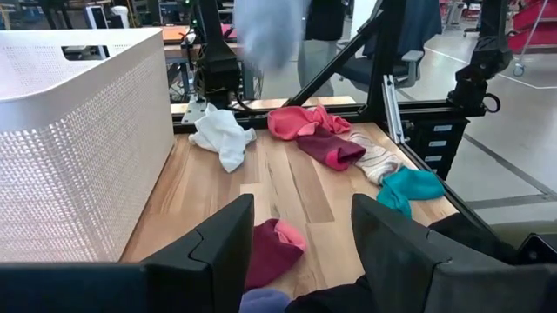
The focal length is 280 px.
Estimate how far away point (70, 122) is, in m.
0.235
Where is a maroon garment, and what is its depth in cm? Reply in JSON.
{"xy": [271, 250], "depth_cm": 33.8}
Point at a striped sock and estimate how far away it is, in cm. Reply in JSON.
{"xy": [376, 158], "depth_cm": 50.6}
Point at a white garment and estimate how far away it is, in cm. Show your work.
Position in the image: (222, 137)
Edge pixels: (199, 118), (244, 153)
Size in the image = √((244 − 199)² + (153 − 118)²) = 57 px
Real size ≈ 11.4 cm
Depth = focal length × real size / size in the image = 280 × 11.4 / 57 = 56.0 cm
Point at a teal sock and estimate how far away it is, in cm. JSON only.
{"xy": [409, 186], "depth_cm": 42.9}
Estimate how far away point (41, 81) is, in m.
0.520
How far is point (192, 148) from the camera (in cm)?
57.2
